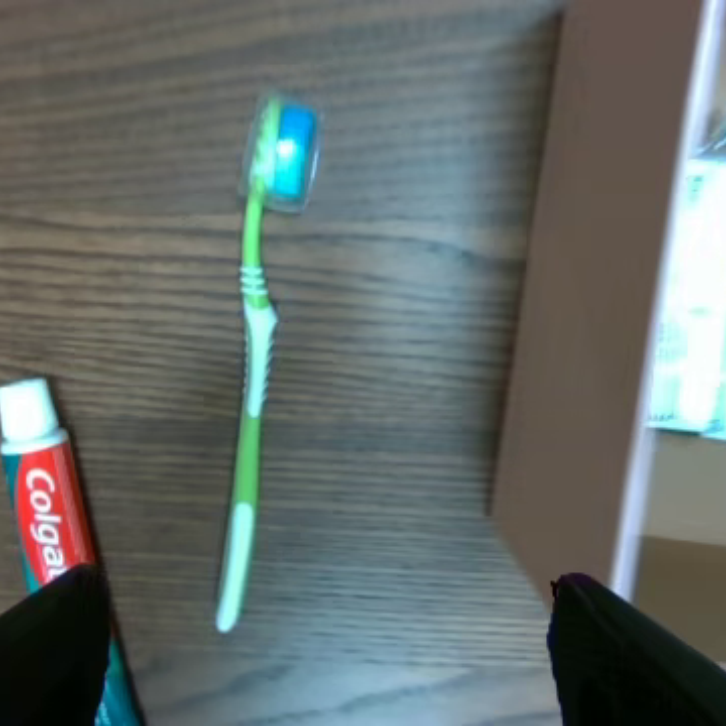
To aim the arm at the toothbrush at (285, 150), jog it 16 mm left and 41 mm up.
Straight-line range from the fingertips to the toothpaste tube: 160 mm.
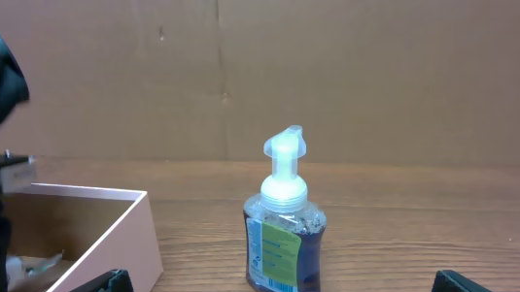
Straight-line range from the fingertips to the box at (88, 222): 312 mm.
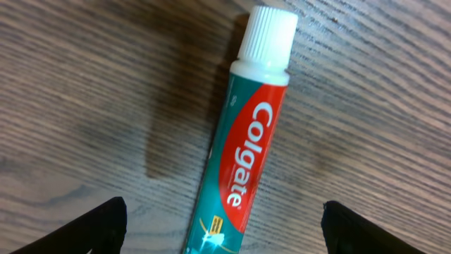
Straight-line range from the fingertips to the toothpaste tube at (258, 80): 55 mm.
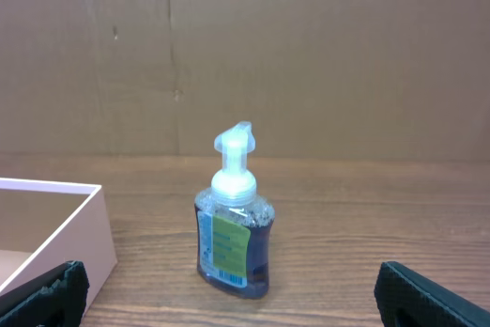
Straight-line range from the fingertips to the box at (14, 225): 353 mm.
